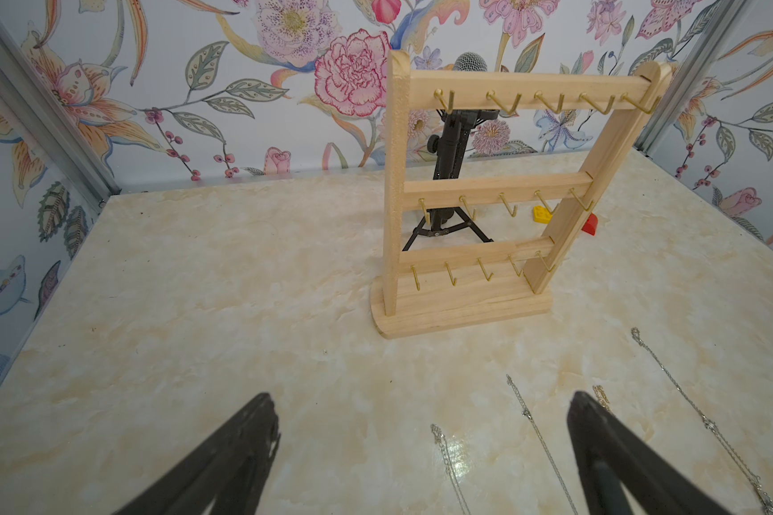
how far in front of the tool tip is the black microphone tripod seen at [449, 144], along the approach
314 millimetres
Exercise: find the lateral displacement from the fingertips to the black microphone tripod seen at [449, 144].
right 32 millimetres
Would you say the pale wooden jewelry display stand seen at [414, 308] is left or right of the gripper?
left
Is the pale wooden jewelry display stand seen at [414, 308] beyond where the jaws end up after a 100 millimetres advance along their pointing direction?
yes
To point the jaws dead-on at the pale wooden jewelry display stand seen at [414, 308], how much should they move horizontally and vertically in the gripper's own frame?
left 12 millimetres, down 158 millimetres
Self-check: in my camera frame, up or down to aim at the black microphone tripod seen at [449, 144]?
up
